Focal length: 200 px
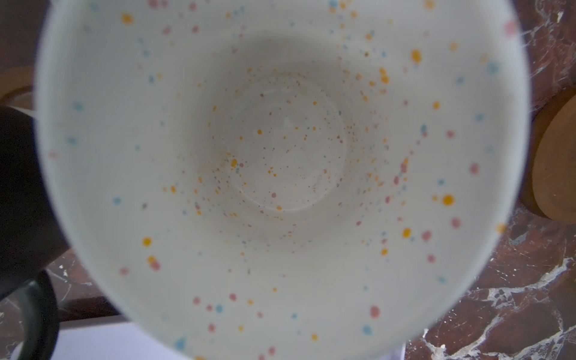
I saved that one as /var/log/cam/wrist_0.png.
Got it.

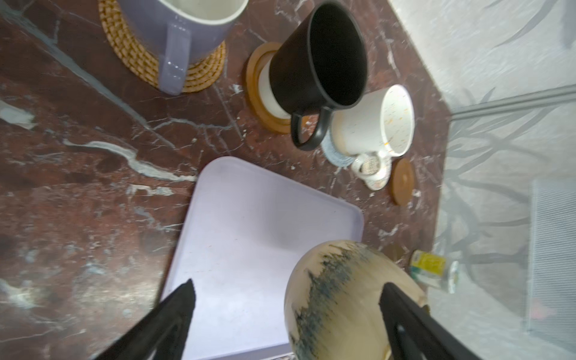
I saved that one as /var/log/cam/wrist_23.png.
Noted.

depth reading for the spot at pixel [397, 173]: 47.5 centimeters
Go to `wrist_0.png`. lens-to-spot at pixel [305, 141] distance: 12.2 centimeters
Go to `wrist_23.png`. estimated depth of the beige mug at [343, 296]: 12.9 centimeters
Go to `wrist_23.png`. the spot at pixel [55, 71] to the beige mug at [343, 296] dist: 26.4 centimeters
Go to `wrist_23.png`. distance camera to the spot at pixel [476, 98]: 69.4 centimeters
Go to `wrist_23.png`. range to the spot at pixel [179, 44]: 13.7 centimeters
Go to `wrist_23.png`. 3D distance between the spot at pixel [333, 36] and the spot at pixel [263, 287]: 29.7 centimeters
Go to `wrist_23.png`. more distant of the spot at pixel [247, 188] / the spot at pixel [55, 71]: The spot at pixel [247, 188]
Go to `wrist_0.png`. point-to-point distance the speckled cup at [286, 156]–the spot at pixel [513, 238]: 22.5 centimeters
